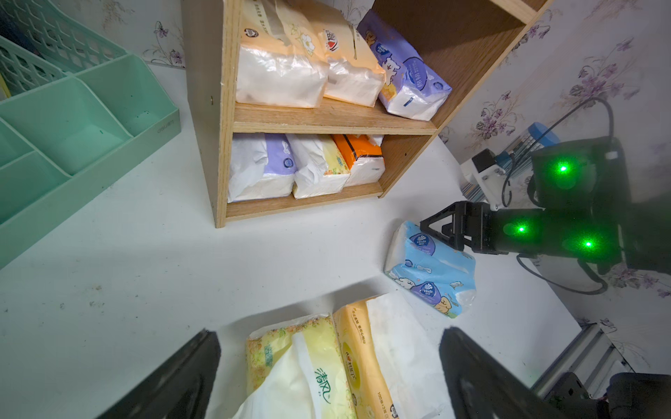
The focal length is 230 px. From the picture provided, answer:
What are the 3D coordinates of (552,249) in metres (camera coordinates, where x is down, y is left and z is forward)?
(0.047, -0.260, 0.276)

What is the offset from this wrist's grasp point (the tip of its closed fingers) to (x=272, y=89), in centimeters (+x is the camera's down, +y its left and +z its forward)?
(-15.3, 5.5, 12.5)

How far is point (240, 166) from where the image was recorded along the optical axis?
280mm

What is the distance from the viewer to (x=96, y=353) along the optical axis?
223mm

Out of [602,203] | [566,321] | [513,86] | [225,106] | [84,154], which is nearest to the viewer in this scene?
[225,106]

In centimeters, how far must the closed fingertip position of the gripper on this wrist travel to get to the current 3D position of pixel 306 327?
17.8

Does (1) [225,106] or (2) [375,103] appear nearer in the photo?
(1) [225,106]

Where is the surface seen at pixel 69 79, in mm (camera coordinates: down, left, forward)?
(-134, 295, 264)

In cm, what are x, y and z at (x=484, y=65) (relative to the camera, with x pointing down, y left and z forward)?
(-16.9, -19.6, 30.1)

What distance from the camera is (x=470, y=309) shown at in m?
0.432

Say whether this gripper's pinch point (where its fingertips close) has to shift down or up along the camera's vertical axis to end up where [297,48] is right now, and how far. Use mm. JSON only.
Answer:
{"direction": "up", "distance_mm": 182}

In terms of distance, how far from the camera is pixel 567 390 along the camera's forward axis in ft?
1.323

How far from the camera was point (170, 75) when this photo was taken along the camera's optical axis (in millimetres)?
455

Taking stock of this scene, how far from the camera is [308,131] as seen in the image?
0.836ft

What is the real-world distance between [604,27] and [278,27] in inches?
29.45

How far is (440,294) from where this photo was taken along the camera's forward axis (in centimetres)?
36.2

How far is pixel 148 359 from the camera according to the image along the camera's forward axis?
0.769 feet

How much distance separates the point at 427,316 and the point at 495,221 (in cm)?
17.7

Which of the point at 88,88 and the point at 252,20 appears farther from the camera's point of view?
the point at 88,88

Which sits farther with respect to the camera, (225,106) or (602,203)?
(602,203)

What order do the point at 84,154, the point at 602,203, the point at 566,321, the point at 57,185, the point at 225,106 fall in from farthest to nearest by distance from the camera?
the point at 566,321, the point at 84,154, the point at 57,185, the point at 602,203, the point at 225,106

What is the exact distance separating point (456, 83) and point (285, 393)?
0.411 meters

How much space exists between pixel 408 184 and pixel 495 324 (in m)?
0.310

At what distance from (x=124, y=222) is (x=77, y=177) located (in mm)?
63

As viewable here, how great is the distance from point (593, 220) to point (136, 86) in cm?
59.5

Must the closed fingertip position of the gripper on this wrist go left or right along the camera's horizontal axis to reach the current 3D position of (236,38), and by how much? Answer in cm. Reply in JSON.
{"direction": "left", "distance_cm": 6.3}

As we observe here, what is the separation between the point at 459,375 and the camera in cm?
8.3
